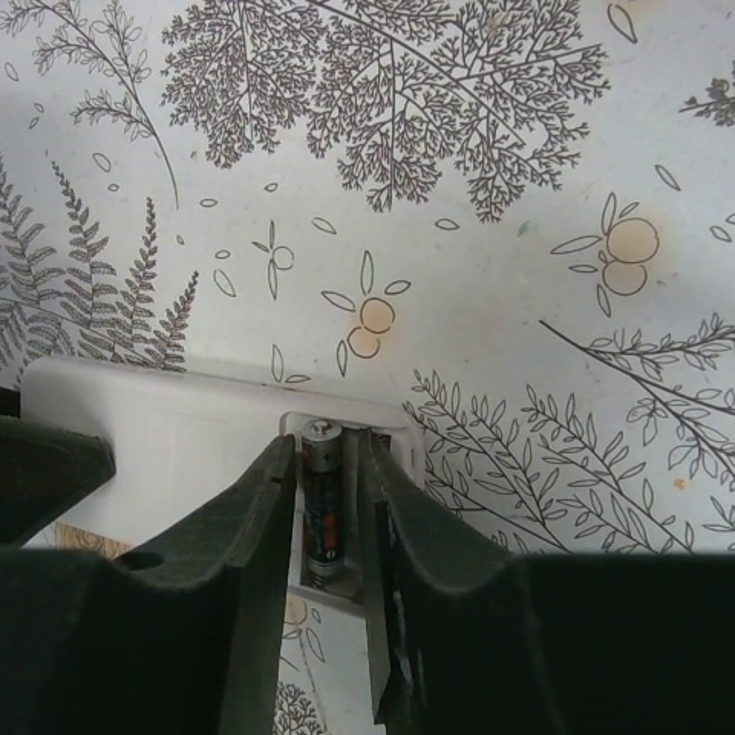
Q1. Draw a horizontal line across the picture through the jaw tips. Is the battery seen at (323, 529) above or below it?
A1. below

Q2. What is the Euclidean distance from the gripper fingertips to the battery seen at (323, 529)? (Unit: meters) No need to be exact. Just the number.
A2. 0.02

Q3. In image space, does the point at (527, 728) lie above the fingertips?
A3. no

